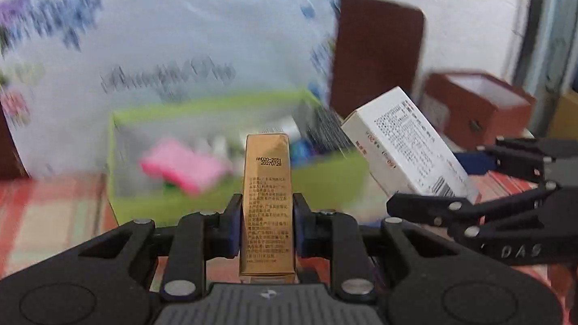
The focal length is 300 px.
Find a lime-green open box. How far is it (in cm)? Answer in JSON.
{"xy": [336, 176], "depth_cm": 31.7}
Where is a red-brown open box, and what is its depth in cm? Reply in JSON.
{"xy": [474, 104], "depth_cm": 46.5}
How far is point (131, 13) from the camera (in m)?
0.310
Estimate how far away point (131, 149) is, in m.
0.368
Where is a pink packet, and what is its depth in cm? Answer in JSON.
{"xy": [183, 168], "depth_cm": 26.5}
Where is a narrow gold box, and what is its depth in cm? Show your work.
Location: (266, 201)
Opposite edges: (242, 210), (293, 207)
Apparent size = √((293 - 242)² + (210 - 207)²) = 51 px
Real size ≈ 2.1 cm
Distance = focal length × real size / apparent size = 300 × 2.1 / 51 = 12.4 cm
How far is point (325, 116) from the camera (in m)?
0.369
